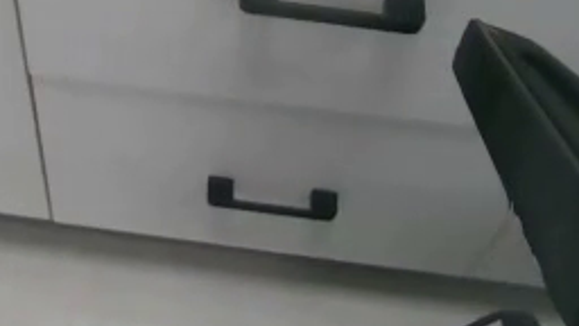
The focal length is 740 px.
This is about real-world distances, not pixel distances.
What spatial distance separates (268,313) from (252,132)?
0.850 ft

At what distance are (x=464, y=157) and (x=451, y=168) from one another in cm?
1.9

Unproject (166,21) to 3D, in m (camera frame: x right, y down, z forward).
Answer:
(-0.075, -0.086, 0.439)

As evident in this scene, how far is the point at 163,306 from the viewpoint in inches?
28.29

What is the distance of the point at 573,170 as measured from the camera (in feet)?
0.350

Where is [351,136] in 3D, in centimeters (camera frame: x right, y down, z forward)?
(4.1, -1.9, 53.9)

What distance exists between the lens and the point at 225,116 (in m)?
0.524

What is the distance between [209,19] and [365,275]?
40.9cm

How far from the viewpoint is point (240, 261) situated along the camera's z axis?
0.756 metres

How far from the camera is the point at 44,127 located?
53.6cm

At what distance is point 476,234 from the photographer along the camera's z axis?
654mm

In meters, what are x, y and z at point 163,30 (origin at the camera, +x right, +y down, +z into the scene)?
(-0.078, -0.081, 0.447)

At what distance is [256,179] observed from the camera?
591 mm

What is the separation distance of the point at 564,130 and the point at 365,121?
16.16 inches

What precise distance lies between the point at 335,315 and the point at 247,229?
151 millimetres

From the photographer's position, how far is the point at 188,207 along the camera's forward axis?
2.081 feet

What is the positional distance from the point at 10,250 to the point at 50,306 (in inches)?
2.83

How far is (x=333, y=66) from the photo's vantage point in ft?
1.567
